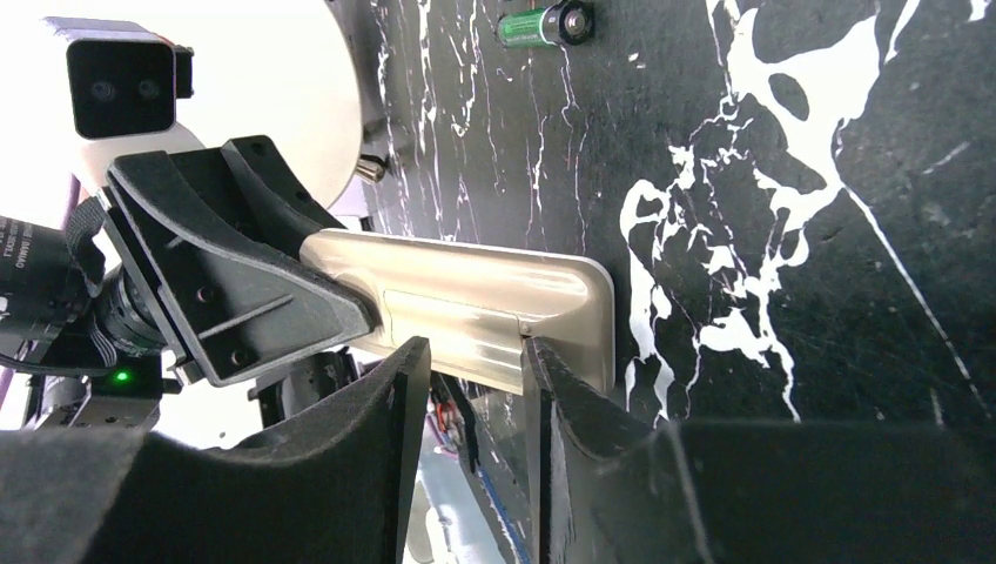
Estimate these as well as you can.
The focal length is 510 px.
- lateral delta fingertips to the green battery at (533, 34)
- 1.8 cm right
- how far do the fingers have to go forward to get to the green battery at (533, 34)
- 5.9 cm
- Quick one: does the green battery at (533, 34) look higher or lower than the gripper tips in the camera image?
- higher
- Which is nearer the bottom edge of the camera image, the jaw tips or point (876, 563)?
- point (876, 563)
